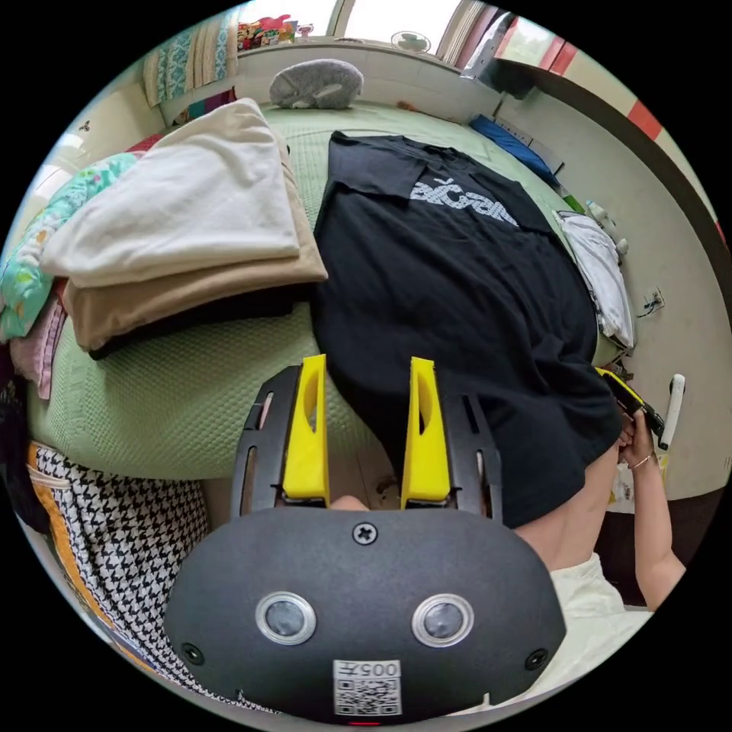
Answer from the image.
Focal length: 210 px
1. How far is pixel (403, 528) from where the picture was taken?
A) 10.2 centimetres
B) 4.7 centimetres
B)
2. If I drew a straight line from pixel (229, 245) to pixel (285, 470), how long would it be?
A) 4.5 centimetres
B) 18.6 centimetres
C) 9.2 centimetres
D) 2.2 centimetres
B)
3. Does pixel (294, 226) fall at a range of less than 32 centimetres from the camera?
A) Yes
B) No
A)
